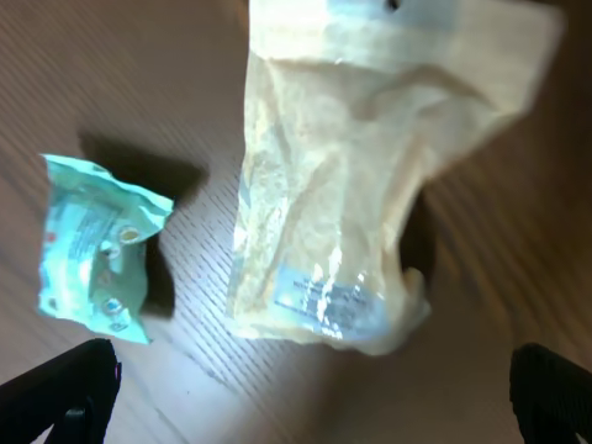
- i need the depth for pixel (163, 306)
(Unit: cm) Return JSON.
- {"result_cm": 29.0}
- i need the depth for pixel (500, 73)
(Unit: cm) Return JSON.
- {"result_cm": 17.7}
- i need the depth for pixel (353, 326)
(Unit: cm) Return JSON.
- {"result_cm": 22.6}
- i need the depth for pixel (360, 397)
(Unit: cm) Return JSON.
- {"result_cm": 28.9}
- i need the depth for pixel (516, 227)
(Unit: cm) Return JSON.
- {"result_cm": 24.0}
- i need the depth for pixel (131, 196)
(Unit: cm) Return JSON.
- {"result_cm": 23.6}
